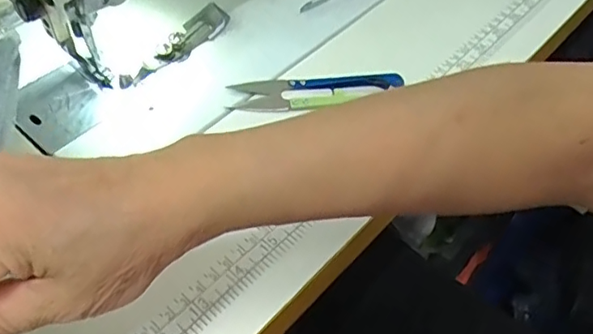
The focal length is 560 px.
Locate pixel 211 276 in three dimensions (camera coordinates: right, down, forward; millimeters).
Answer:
(-46, 59, 300)

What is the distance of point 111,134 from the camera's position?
0.360m

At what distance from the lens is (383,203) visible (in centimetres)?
22.5

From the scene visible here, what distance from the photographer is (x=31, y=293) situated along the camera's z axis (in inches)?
7.22

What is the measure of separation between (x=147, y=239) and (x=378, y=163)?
0.088m

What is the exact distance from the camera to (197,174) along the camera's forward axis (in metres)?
0.200

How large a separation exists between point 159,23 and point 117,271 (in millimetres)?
280

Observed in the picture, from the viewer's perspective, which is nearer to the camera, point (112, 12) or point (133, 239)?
point (133, 239)

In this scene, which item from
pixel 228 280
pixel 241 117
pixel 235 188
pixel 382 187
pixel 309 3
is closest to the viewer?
pixel 235 188

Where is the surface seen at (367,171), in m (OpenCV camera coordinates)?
(0.027, 0.002, 0.209)

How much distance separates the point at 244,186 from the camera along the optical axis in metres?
0.198

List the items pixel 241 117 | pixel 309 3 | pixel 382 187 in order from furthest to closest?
pixel 309 3 > pixel 241 117 > pixel 382 187

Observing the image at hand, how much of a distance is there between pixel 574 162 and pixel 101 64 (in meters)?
0.304

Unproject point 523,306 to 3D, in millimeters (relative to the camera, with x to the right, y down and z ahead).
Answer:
(385, 237, 944)

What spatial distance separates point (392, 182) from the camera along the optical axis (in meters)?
0.217

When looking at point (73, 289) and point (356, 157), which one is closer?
point (73, 289)

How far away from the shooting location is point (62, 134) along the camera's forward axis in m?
0.358

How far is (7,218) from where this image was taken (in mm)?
167

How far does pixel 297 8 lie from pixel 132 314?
0.271 metres

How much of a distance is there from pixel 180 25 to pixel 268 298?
235 mm

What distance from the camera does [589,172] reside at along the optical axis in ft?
0.776

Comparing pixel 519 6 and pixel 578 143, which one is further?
pixel 519 6
